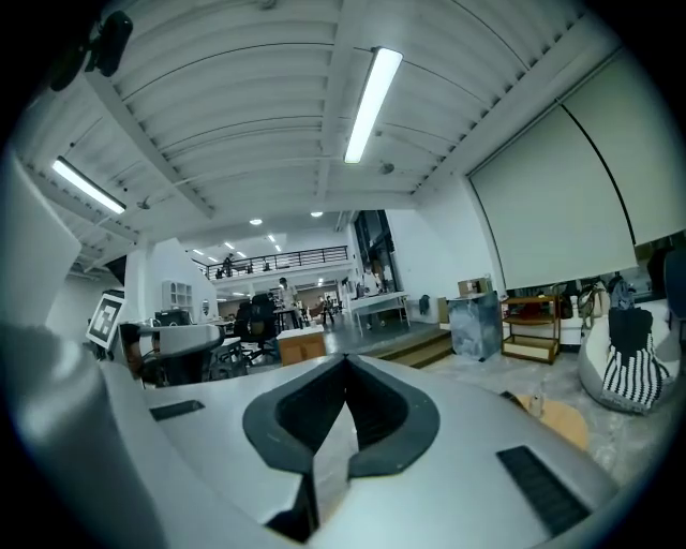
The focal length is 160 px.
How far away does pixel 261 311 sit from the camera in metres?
2.683

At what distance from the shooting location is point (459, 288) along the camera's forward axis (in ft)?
7.580

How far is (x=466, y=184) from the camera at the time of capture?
1935 mm

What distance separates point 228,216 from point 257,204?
544 mm

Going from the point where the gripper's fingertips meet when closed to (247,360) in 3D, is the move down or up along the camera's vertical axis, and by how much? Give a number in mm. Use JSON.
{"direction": "down", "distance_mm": 1325}

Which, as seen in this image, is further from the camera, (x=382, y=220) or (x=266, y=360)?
(x=382, y=220)

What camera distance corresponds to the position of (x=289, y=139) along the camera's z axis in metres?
1.432

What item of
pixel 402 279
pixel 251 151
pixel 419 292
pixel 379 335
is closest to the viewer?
pixel 251 151

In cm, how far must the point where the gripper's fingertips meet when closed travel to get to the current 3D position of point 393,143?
244.0

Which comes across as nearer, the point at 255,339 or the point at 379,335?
the point at 255,339

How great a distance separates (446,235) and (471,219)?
1.800 ft

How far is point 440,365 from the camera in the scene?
69.65 inches

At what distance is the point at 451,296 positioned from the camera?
252.3 centimetres

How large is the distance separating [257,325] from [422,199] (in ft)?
12.753

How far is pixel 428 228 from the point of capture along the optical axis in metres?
2.873

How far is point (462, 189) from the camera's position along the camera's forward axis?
1.974 meters

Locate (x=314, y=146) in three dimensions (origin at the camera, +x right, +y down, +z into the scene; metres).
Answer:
(-0.374, -1.520, 1.594)

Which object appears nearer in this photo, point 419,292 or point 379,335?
point 379,335

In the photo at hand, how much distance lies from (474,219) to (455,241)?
0.498m

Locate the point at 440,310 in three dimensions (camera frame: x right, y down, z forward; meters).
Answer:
(1.773, 0.677, 2.763)

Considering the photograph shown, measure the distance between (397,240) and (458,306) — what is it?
2.515 meters

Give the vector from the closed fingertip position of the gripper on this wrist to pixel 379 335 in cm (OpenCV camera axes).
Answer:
(65.6, 111.1, 285.3)

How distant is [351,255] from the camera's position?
5.289 m

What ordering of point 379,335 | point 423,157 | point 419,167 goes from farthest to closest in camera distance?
point 379,335 > point 419,167 > point 423,157

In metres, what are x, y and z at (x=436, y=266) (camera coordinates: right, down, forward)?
(1.717, -0.156, 2.822)

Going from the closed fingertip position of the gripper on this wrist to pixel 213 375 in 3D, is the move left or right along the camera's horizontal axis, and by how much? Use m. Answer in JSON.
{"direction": "left", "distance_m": 1.861}

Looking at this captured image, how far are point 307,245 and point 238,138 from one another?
4036 mm
